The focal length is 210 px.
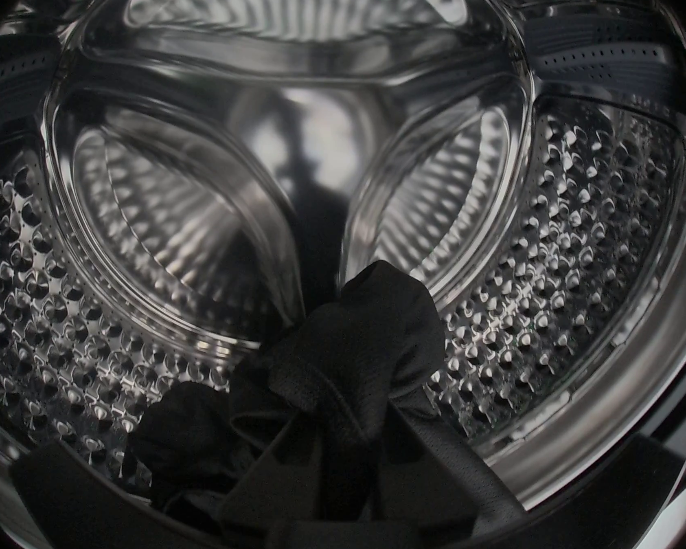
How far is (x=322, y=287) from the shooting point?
0.573 feet

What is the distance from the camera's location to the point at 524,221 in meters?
0.200

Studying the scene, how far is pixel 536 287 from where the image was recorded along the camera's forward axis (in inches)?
6.93

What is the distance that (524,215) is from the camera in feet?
0.655

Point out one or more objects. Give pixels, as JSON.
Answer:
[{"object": "drum", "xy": [564, 230]}]
